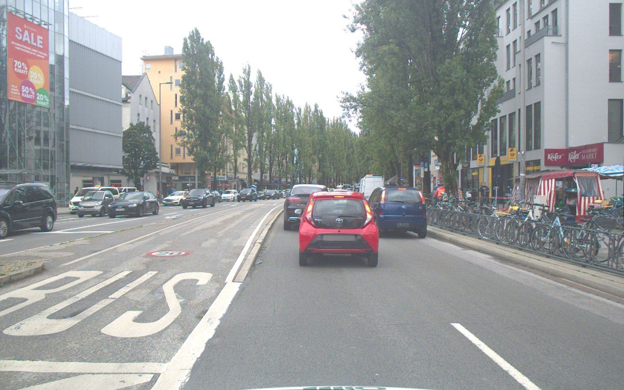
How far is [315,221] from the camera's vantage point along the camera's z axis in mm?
10457

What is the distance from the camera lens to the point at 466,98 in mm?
33353

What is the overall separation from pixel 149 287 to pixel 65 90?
4753cm

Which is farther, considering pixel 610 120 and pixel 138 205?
pixel 610 120

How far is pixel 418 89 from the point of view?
43091 millimetres

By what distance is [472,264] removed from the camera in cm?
1098

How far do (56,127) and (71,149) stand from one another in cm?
1127

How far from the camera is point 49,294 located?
7.46m

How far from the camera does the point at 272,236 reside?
16492mm

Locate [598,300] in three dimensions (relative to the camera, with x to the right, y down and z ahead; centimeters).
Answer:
(403, 148, 752)

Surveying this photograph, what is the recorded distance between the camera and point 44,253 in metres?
12.0

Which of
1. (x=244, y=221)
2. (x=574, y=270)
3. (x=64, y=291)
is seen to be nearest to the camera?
(x=64, y=291)

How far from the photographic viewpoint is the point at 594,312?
6.80 metres

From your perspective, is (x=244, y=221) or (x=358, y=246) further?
(x=244, y=221)

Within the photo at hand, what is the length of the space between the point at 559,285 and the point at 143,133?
7781 cm

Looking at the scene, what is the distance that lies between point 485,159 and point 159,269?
1871 inches

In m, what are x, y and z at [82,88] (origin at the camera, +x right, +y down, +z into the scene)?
(-27.22, -11.39, 60.86)

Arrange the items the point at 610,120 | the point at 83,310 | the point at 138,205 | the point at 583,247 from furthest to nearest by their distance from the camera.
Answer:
the point at 610,120 → the point at 138,205 → the point at 583,247 → the point at 83,310

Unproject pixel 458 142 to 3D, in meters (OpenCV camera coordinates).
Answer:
(9.11, -3.05, 33.86)

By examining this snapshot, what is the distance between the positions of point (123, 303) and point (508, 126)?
45982mm

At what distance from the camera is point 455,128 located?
113 ft

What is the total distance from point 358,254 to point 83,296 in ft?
17.0

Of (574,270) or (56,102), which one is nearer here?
(574,270)
